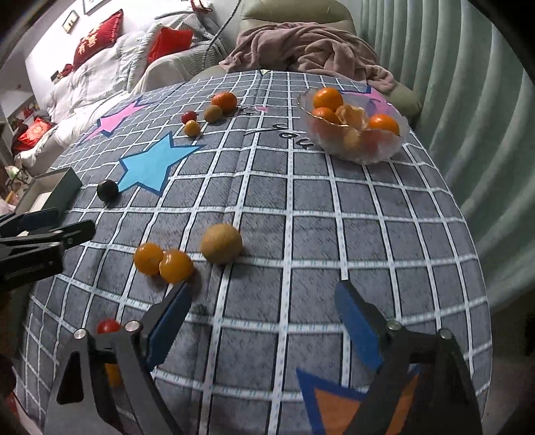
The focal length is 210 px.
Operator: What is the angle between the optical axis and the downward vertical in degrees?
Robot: 37
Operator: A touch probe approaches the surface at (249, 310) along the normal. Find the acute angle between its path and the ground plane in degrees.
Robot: 90
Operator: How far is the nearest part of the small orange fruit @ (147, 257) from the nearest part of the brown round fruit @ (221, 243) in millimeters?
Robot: 29
